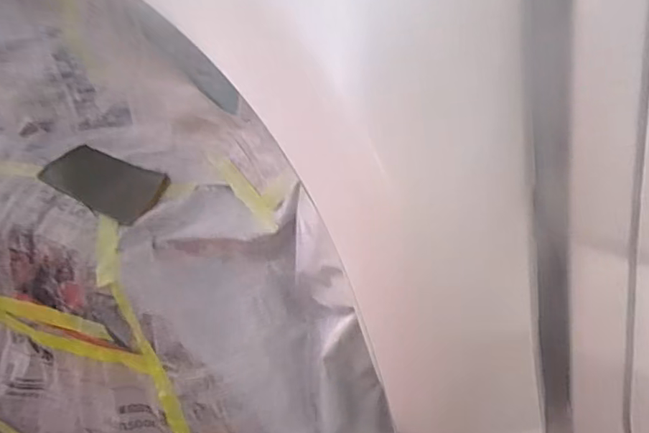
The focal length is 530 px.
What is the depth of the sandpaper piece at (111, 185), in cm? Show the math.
Endpoints: (56, 158), (155, 206)
Physical size ≈ 11.3 cm
Size in pixels = sqrt((155 - 56)^2 + (206 - 158)^2) = 110 px
Depth = focal length * physical size / size in pixels = 530 * 11.3 / 110 = 54.4 cm
